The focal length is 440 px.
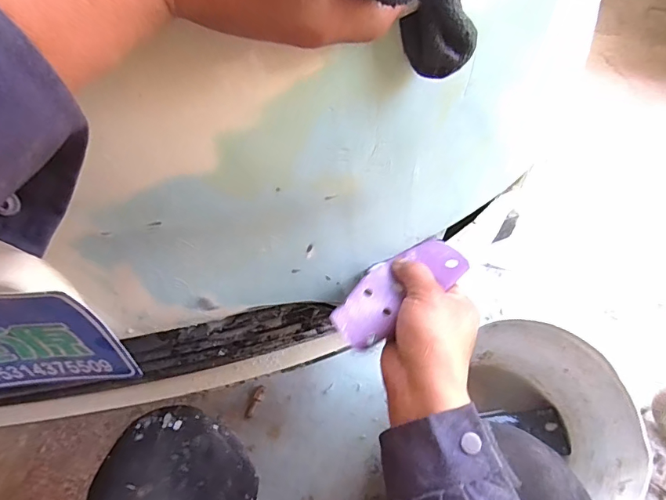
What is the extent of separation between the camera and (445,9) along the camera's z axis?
0.753ft

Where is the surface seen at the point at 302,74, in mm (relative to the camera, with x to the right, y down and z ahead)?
(-17, -97, 243)

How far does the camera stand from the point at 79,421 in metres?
0.798

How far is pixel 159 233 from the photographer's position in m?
0.297

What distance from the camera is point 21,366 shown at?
37.0 cm

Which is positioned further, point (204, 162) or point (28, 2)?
point (204, 162)

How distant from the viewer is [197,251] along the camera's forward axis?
0.325 metres

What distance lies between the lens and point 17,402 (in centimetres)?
49.8

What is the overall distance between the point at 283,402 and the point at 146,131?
67.5cm

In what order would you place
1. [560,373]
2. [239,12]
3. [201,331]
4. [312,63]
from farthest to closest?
[560,373]
[201,331]
[312,63]
[239,12]

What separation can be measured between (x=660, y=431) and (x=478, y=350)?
35.1cm

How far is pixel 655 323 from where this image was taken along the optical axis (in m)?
0.856

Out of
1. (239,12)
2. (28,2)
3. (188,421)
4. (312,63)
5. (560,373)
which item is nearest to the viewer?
(28,2)

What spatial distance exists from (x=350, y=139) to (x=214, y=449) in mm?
410

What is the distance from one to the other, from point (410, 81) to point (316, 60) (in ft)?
0.217

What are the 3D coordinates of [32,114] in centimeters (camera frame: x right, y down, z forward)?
(-10.3, -4.6, 15.1)

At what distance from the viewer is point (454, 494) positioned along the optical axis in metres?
0.292

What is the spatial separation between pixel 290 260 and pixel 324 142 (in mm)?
123

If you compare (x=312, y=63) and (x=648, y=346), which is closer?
(x=312, y=63)

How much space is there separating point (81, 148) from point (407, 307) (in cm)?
26.4

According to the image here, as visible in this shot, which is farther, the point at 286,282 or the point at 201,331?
the point at 201,331

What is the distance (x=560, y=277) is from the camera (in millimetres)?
907

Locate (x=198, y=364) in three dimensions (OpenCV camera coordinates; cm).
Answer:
(-14.7, 12.5, 48.2)
